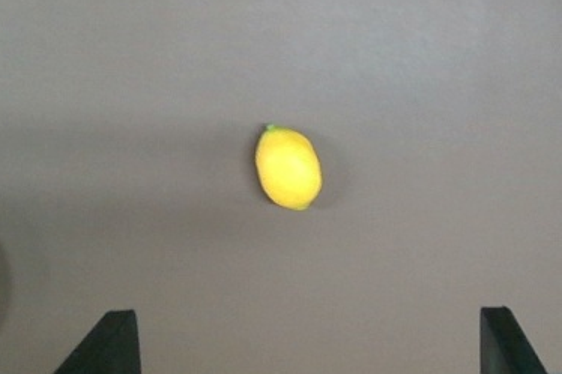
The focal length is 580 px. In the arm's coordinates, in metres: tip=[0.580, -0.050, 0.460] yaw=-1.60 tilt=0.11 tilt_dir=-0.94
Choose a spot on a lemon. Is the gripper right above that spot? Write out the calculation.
Lemon: at (287, 161)
Going straight down, the gripper lands at: (297, 145)
Gap right in the picture ≈ -0.010 m
Gap up in the picture ≈ -0.014 m
Picture right, in the arm's axes = (cos(yaw), sin(yaw)) = (cos(-1.60), sin(-1.60)) = (-0.029, -1.000)
Picture up, in the arm's axes = (-sin(yaw), cos(yaw)) = (1.000, -0.029)
Move = gap right × picture right + gap up × picture up = -0.010 × (-0.029, -1.000) + (-0.014) × (1.000, -0.029) = (-0.014, 0.010) m
Goal = tip + move = (0.580, -0.050) + (-0.014, 0.010) = (0.566, -0.040) m
Length of the move = √((-0.014)² + 0.010²) = 0.017 m
Lined up (within 0.02 m)? 0.017 < 0.02, so yes
